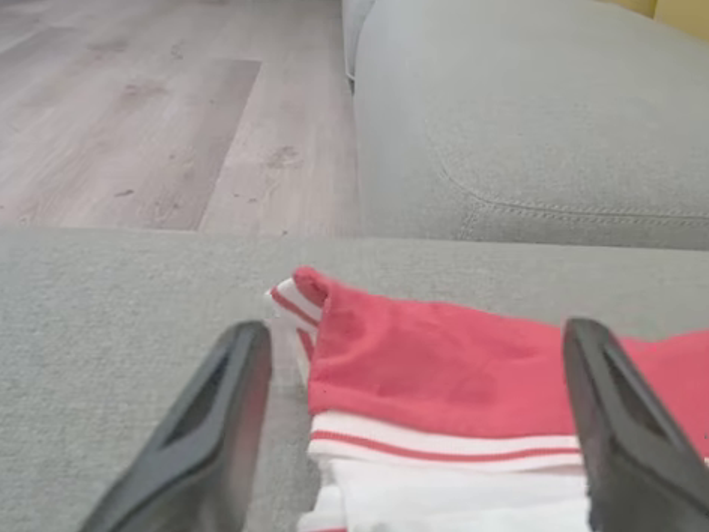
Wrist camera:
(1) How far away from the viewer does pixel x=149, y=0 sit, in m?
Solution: 3.06
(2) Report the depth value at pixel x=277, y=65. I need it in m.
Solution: 2.27
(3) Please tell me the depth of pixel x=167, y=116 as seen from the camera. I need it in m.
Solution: 1.74
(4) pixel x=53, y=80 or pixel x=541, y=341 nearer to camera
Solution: pixel x=541, y=341
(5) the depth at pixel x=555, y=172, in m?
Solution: 0.57
